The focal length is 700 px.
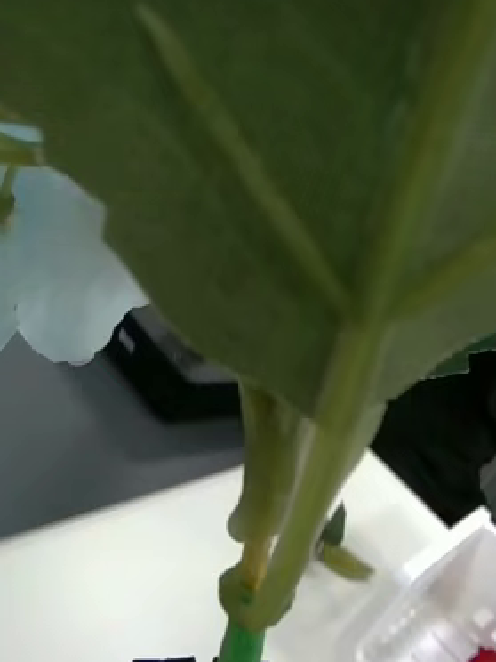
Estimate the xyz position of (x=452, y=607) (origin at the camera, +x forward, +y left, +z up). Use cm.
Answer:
(81.2, -23.4, -31.8)

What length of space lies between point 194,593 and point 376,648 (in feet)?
0.65

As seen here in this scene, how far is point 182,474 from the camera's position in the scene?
2.13 metres

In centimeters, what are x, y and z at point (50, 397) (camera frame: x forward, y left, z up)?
(206.9, 59.4, -20.0)

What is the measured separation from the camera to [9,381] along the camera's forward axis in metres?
2.02

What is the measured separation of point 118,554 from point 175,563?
59mm

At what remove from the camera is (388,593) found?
624 mm

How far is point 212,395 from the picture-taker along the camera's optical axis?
93.24 inches

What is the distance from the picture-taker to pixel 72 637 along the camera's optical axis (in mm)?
512

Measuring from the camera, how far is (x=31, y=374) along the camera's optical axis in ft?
6.94

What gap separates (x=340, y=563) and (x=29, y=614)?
1.268ft

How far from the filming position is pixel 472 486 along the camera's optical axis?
1.48 meters

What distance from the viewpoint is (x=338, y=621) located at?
0.71m

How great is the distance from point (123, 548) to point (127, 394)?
68.02 inches

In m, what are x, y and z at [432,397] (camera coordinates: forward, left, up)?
(1.455, -0.377, -0.137)

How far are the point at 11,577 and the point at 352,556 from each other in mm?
418

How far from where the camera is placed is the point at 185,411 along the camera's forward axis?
7.637ft
